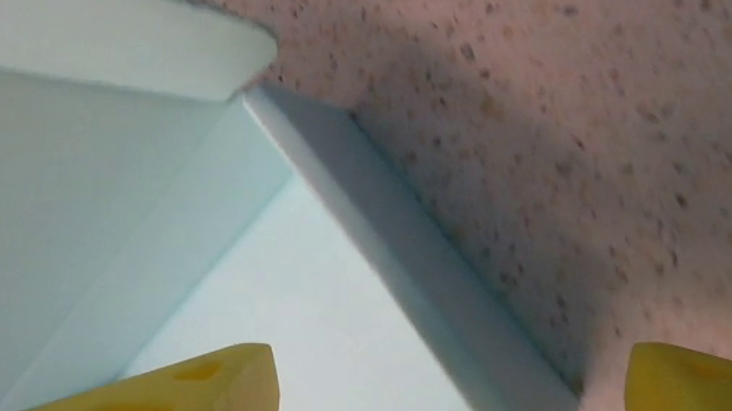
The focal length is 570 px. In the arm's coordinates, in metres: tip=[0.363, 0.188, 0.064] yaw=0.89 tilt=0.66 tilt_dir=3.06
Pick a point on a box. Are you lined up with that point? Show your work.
Box: pixel (171, 216)
Spot straight below the gripper: (534, 311)
Offset right in the image ≈ -0.087 m
Offset up in the image ≈ 0.023 m
Image right, in the arm's axes = (cos(yaw), sin(yaw)) = (cos(0.89), sin(0.89)) = (0.629, 0.777)
Image up, in the arm's axes = (-sin(yaw), cos(yaw)) = (-0.777, 0.629)
Move = offset right × image right + offset up × image up = -0.087 × (0.629, 0.777) + 0.023 × (-0.777, 0.629) = (-0.073, -0.053) m
New position = tip + move = (0.363, 0.188) + (-0.073, -0.053) = (0.290, 0.135) m
Length of the move = √((-0.073)² + (-0.053)²) = 0.090 m
Lined up (within 0.02 m)? 0.090 ≥ 0.02, so no
